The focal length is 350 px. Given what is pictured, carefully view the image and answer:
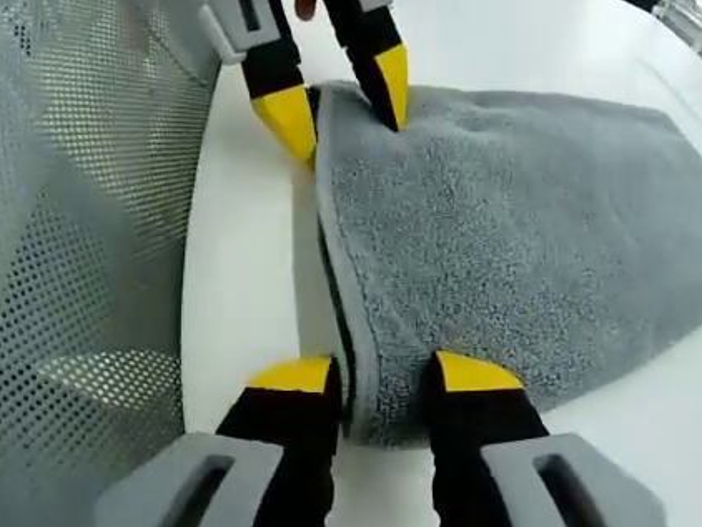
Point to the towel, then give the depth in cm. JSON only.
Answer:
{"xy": [523, 228], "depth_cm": 15.6}

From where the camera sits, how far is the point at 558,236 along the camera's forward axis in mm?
154

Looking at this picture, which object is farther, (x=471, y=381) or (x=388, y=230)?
(x=388, y=230)

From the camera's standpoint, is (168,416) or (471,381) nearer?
(471,381)

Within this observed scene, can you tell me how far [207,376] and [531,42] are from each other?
1.326 ft

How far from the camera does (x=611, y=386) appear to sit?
0.424ft

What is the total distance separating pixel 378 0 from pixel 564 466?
20.2cm

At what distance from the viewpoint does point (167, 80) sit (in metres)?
0.177

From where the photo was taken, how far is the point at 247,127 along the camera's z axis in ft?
0.629

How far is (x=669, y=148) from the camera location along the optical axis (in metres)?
0.191

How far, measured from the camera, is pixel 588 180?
0.172m

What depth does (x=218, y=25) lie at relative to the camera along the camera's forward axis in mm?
119

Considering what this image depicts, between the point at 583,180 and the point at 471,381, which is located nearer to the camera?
the point at 471,381

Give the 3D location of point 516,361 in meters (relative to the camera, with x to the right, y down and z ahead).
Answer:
(0.064, 0.041, 0.125)

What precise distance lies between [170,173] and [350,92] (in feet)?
0.380

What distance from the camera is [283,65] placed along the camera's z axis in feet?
0.457

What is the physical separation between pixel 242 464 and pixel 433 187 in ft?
0.472

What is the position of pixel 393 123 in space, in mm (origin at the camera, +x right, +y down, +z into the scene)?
(23, -76, 180)
